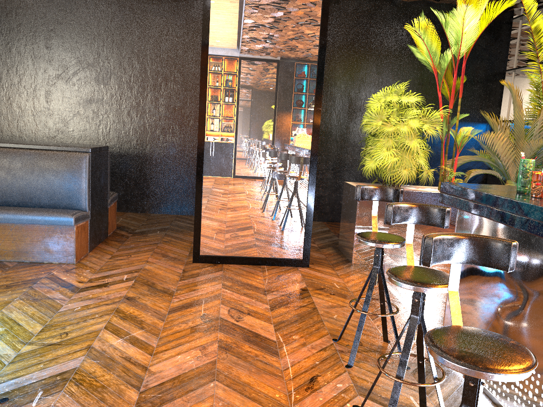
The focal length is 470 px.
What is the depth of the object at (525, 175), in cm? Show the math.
Edges: (523, 152), (518, 192)
Actual size ≈ 23.3 cm
Size in pixels = √((523 − 518)² + (192 − 152)²) = 40 px
Distance = focal length × actual size ÷ size in pixels = 470 × 23.3 ÷ 40 = 273.8 cm
